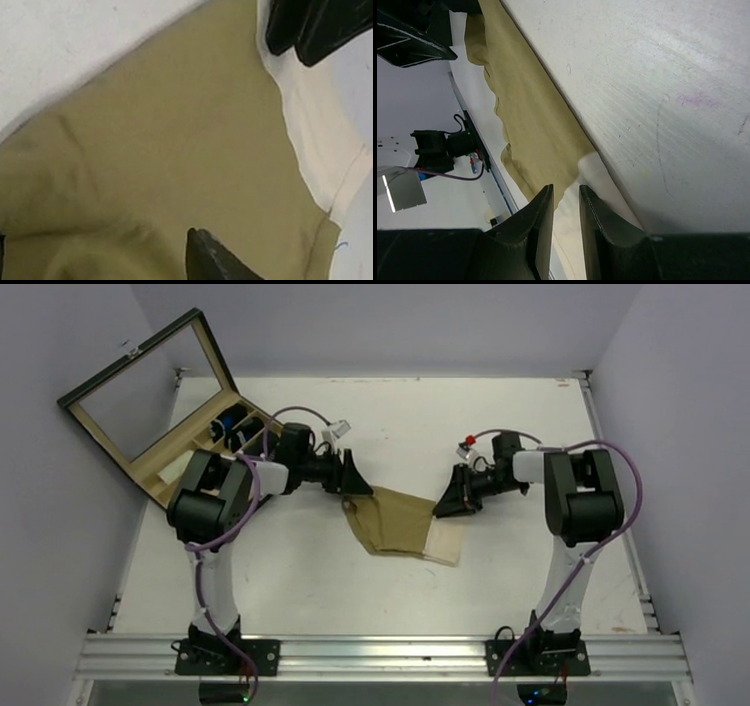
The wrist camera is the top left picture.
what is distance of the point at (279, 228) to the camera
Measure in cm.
27.3
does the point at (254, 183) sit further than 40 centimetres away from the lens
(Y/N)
N.
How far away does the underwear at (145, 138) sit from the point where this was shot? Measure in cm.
20.0
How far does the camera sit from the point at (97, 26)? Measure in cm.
19.2
